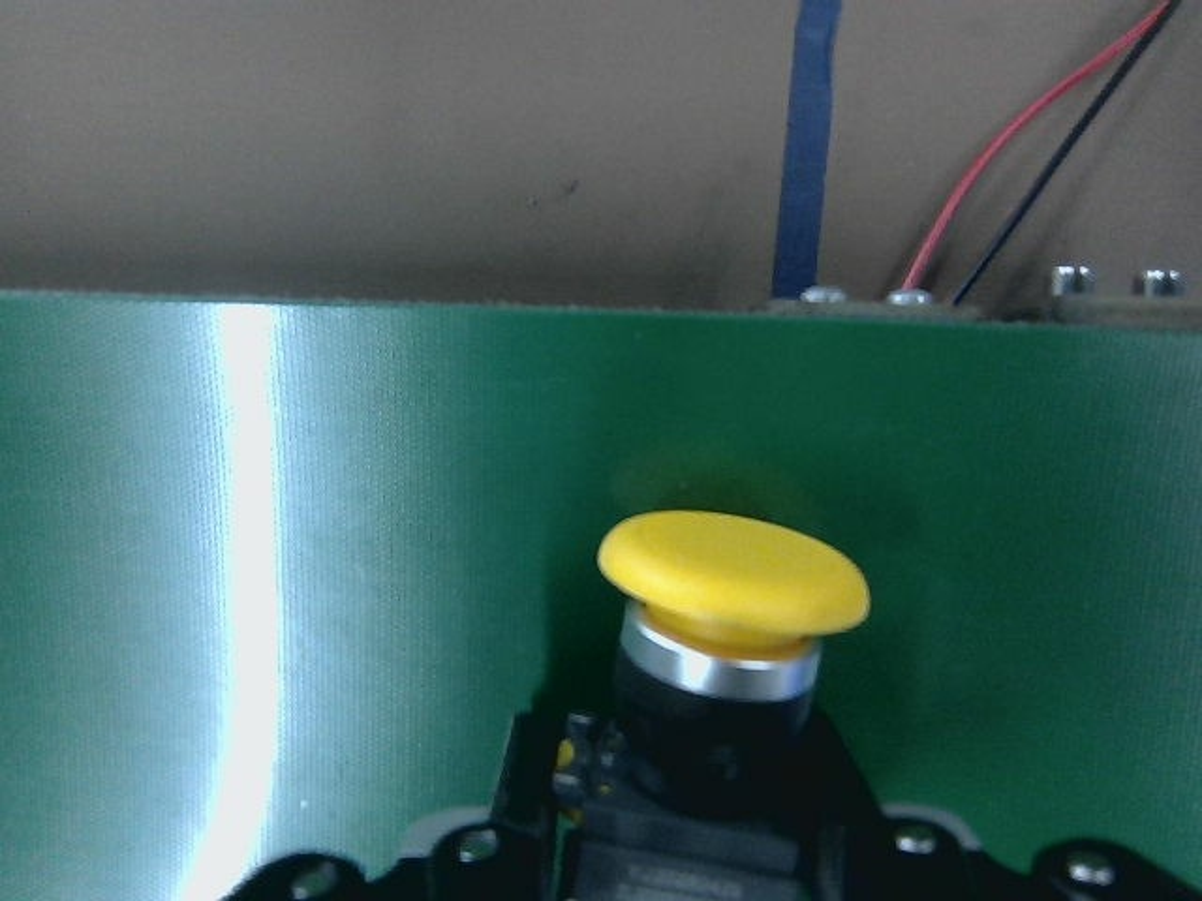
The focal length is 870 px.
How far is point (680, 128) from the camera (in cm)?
20.7
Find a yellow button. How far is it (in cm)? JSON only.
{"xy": [737, 582], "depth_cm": 12.2}
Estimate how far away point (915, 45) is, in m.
0.202
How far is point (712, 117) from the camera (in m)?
0.207
